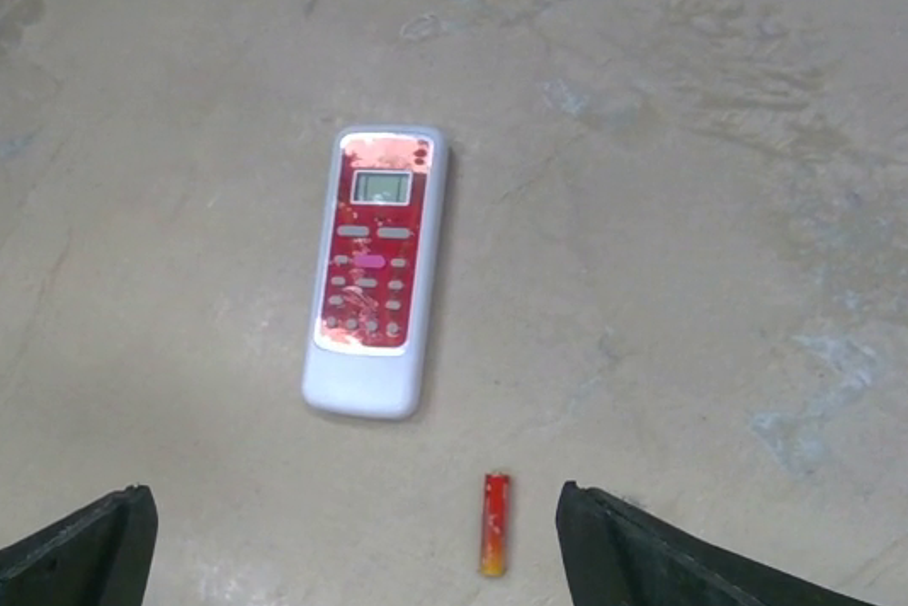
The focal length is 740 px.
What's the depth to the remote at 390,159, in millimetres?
335 mm
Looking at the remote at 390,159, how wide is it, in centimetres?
5.3 cm
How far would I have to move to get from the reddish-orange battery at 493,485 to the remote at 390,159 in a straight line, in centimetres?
15.2 cm
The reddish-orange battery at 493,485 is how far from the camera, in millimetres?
312 mm
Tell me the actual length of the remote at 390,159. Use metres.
0.132 m
